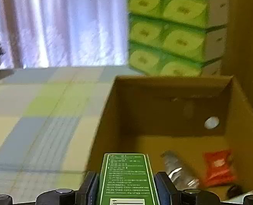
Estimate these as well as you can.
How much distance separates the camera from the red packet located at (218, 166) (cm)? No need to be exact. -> Approximately 45 centimeters.
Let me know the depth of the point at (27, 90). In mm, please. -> It's about 758 millimeters away.
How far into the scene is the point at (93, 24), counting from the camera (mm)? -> Roughly 1677 millimeters from the viewpoint.
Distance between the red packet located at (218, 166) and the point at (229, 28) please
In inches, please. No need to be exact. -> It comes to 20 inches.
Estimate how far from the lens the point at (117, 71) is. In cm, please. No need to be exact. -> The camera is 84 centimeters from the point at (117, 71).
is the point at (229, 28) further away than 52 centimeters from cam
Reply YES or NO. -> YES.
